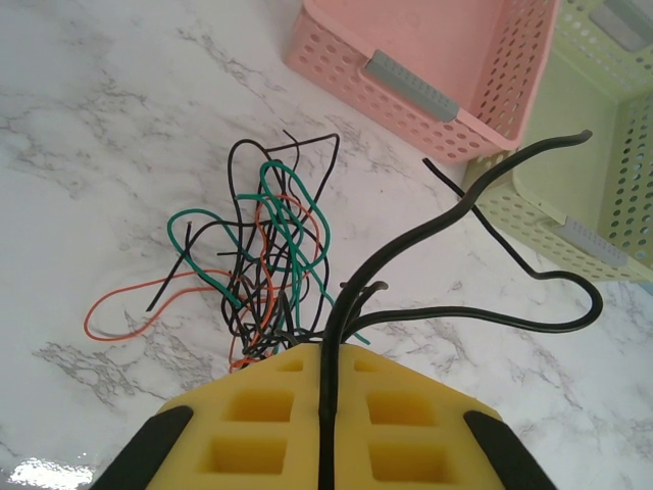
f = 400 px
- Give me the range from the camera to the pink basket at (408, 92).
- ~30.1 cm
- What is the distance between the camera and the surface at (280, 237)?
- ~32.6 cm
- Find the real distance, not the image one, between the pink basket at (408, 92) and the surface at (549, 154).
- ~25.2 cm
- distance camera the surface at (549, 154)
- ~45.8 cm
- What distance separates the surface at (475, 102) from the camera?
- ~41.6 cm
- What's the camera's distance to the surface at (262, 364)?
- ~8.0 cm
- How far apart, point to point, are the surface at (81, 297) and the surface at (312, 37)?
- ~25.0 cm
